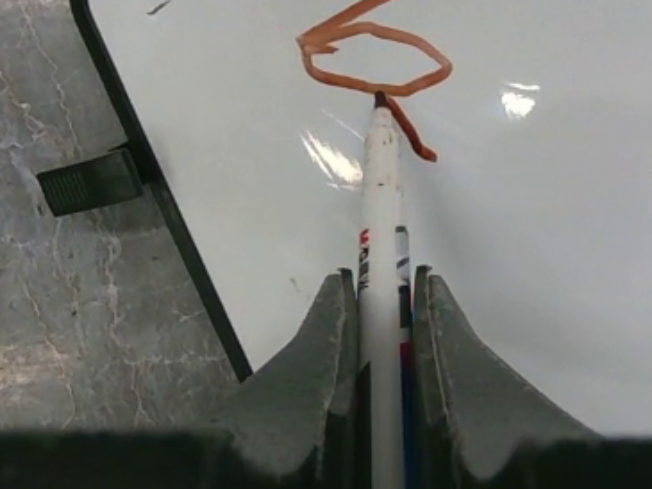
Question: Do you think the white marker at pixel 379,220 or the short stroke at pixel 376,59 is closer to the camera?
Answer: Looks like the white marker.

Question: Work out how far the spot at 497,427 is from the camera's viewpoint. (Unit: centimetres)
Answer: 7.6 centimetres.

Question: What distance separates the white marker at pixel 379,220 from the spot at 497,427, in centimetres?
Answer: Straight line: 7.8 centimetres.

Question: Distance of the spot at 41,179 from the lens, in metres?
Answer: 0.214 metres or so.

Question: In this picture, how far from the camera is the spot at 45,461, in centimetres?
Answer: 3.5 centimetres.

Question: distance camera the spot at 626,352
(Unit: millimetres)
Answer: Depth: 178 millimetres.

